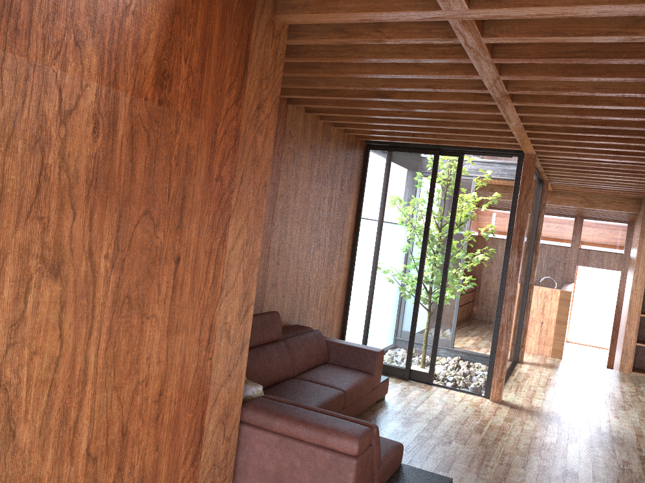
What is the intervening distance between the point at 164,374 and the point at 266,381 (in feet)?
5.77

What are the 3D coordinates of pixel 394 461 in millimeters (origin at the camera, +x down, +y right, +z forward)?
(1152, 380, 2993)

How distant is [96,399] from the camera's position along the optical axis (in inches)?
70.6

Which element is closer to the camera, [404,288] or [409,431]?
[409,431]

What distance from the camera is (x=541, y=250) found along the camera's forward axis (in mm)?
10198

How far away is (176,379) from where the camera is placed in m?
2.15

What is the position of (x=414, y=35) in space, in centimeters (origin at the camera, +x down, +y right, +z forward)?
(-90, 40, 250)

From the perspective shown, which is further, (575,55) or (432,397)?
(432,397)

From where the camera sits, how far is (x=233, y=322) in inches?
96.8

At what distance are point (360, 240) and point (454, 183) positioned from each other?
43.3 inches

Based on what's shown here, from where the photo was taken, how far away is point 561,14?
204 cm

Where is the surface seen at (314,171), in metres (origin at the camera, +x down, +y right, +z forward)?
(-0.60, -0.07, 4.88)

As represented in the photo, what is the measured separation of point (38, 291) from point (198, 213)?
0.70 meters

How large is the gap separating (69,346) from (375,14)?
164 centimetres

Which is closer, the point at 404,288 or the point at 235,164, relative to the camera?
the point at 235,164

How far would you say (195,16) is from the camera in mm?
1980

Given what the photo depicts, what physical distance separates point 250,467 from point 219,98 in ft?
5.40

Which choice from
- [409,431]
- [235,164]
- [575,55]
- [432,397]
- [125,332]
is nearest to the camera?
[125,332]

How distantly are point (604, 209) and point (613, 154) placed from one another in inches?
142

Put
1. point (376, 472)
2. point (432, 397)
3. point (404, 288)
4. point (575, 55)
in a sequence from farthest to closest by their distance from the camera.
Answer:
point (404, 288) → point (432, 397) → point (376, 472) → point (575, 55)

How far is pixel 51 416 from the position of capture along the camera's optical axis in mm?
1645

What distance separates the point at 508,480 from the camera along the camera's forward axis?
3.55 metres

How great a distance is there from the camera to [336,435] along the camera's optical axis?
97.2 inches
